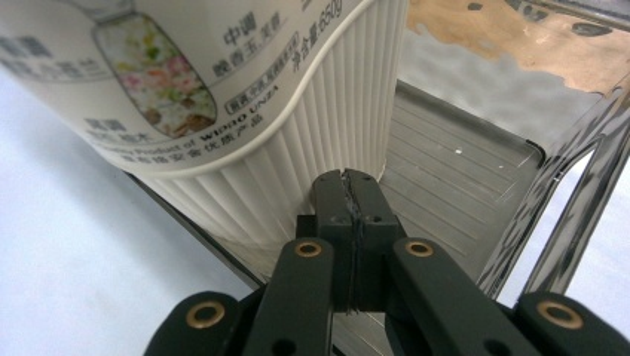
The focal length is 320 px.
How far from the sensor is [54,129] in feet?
0.75

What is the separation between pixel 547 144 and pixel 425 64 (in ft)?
0.26

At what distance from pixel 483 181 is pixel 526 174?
2.3 centimetres

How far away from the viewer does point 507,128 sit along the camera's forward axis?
0.19 m

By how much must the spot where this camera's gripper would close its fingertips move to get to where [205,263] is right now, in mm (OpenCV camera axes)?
(-67, 39, 59)

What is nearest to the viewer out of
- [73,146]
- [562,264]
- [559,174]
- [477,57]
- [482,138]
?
[562,264]

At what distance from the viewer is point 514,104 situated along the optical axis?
0.17 meters

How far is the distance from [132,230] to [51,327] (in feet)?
0.19

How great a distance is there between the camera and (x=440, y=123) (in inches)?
7.65

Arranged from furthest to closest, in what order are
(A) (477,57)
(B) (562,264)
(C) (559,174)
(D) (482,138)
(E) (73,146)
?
1. (E) (73,146)
2. (D) (482,138)
3. (A) (477,57)
4. (C) (559,174)
5. (B) (562,264)

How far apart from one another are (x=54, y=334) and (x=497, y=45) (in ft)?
0.86

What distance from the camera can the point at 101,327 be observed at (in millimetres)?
162

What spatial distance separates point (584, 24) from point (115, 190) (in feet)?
0.82

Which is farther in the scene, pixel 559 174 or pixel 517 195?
pixel 517 195

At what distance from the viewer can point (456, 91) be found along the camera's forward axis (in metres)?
0.19

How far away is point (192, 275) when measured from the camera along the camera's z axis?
170mm

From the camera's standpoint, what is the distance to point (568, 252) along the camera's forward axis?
3.37 inches

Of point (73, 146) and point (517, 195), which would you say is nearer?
point (517, 195)

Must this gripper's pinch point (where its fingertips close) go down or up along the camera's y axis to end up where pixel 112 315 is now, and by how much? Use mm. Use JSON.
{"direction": "down", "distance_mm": 64}

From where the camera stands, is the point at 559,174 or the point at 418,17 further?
the point at 418,17

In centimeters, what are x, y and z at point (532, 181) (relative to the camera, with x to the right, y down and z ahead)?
(11.7, 0.2, 17.2)

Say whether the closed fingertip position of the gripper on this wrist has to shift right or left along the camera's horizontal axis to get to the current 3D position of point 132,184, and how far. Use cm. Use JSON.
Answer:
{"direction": "left", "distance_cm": 12.2}

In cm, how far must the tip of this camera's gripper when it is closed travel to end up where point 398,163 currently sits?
8.5

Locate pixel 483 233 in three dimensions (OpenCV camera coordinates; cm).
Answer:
(8.6, 2.8, 16.3)

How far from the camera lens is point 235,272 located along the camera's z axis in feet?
0.55

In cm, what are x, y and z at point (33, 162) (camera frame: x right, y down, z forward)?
(-19.0, -1.0, 21.7)
